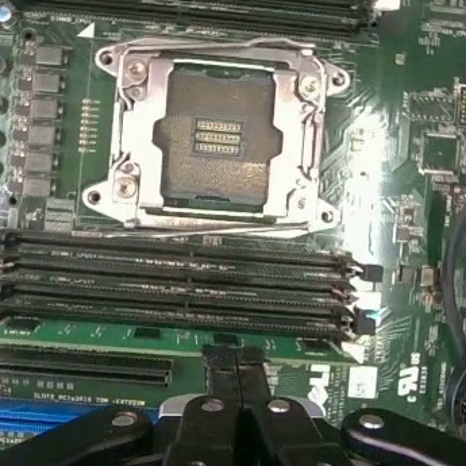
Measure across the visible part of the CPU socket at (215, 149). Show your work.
Physical size ≈ 7.6 cm
Edges: (213, 231), (218, 43)
Apparent size = √((218 − 213)² + (231 − 43)²) = 188 px
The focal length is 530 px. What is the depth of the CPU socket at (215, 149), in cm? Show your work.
Distance = focal length × physical size ÷ apparent size = 530 × 7.6 ÷ 188 = 21.4 cm
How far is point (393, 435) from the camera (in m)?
0.096
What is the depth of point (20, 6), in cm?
21.2
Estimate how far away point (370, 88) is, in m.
0.220
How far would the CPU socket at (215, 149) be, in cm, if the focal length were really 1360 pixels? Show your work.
Distance = focal length × physical size ÷ apparent size = 1360 × 7.6 ÷ 188 = 55.0 cm
